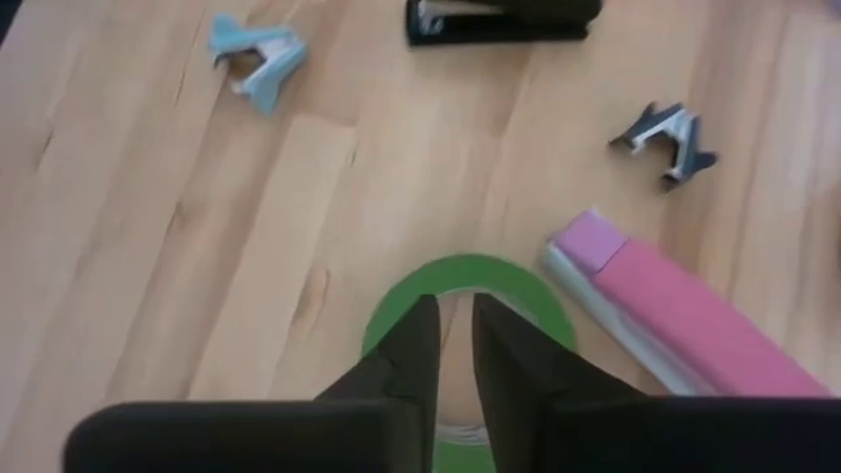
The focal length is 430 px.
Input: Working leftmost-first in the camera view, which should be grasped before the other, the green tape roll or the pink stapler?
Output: The green tape roll.
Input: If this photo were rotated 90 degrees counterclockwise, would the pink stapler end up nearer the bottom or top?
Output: Top.
